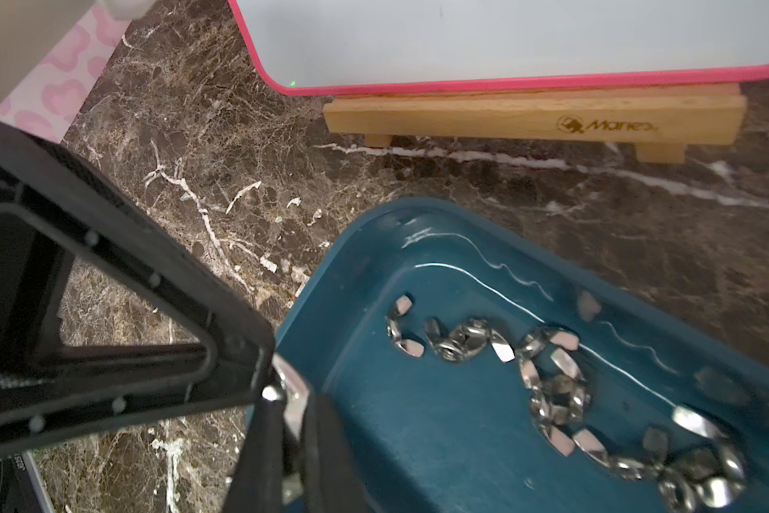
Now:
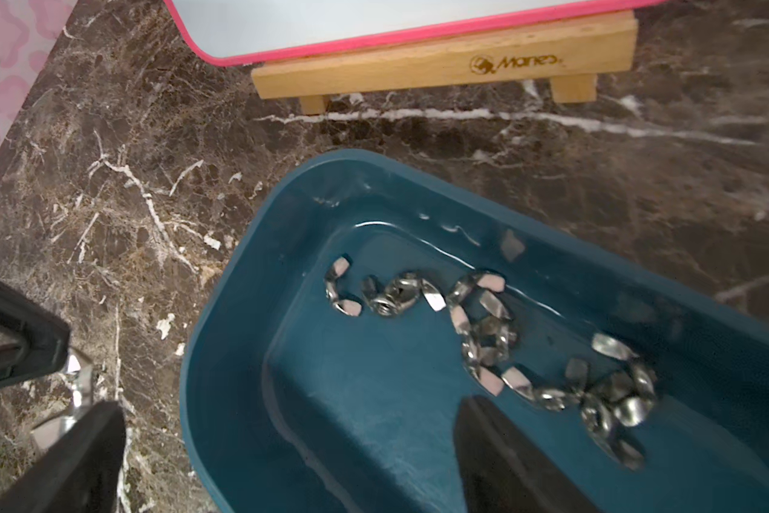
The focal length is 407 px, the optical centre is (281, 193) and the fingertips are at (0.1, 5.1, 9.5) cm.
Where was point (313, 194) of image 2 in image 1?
[384, 234]
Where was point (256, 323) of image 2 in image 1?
[316, 352]
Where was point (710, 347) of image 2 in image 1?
out of view
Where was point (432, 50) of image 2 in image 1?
[518, 105]
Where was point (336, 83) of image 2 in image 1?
[411, 126]
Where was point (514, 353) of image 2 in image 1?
[587, 415]
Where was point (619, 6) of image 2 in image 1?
[724, 79]
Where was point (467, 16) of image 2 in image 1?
[556, 72]
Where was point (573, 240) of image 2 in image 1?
[657, 313]
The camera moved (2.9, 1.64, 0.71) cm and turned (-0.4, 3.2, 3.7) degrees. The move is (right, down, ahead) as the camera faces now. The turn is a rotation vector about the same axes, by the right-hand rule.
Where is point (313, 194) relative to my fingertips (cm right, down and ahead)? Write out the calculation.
In image 1: (384, 234)
Lens distortion: small
Corrected for the turn = (384, 234) rotated by (0.4, -3.2, -3.7) degrees = (362, 225)
Shift in x = 362 - 313 = 49 px
Pixels from centre = 362 - 281 = 81 px
Depth = (focal length * move right - pixels from centre * move ahead) / shift = (407 * 2.9 - 81 * 0.71) / 49 = (1180.3 - 57.51) / 49 = 1122.79 / 49 = 22.9 cm
Right of the camera = (x - centre x) * depth / focal length = (313 - 281) * 22.9 / 407 = 1.8 cm
Down from the camera = (y - centre y) * depth / focal length = (194 - 193) * 22.9 / 407 = 0.1 cm
Offset = (right, down, depth) - fingertips = (1.8, 0.1, 22.9) - (0.1, 5.1, 9.5) = (1.7, -5.0, 13.4) cm
Between the fingers? no
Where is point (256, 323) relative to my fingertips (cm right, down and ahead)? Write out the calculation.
In image 1: (316, 352)
Lens distortion: small
Corrected for the turn = (316, 352) rotated by (0.4, -3.2, -3.7) degrees = (303, 346)
Shift in x = 303 - 256 = 47 px
Pixels from centre = 303 - 281 = 22 px
Depth = (focal length * move right - pixels from centre * move ahead) / shift = (407 * 2.9 - 22 * 0.71) / 47 = (1180.3 - 15.62) / 47 = 1164.68 / 47 = 24.8 cm
Right of the camera: about -1.5 cm
Down from the camera: about 7.3 cm
Offset = (right, down, depth) - fingertips = (-1.5, 7.3, 24.8) - (0.1, 5.1, 9.5) = (-1.6, 2.2, 15.3) cm
Between the fingers? no
